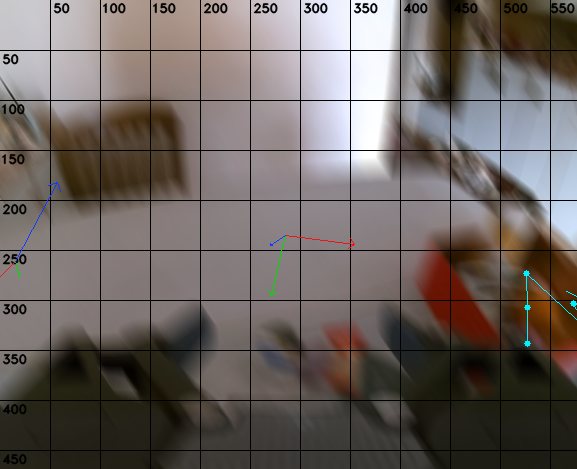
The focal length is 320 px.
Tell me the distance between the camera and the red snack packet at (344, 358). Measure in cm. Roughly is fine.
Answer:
The depth is 27 centimetres.
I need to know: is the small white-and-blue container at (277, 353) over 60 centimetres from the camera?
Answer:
no
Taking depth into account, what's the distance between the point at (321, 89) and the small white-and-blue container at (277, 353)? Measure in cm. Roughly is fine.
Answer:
108 centimetres or so.
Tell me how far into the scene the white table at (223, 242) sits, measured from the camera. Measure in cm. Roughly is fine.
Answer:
43 centimetres, roughly.
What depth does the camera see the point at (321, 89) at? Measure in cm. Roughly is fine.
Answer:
The depth is 113 centimetres.
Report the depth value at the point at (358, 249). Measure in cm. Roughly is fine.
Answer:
It's about 42 centimetres away.
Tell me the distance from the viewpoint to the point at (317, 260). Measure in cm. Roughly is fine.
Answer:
Estimated at 40 centimetres.
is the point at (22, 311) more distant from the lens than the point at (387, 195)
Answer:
no
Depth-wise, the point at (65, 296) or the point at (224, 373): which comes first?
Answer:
I'd say the point at (224, 373).
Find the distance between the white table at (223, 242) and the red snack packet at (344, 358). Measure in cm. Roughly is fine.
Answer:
Somewhere around 23 centimetres.
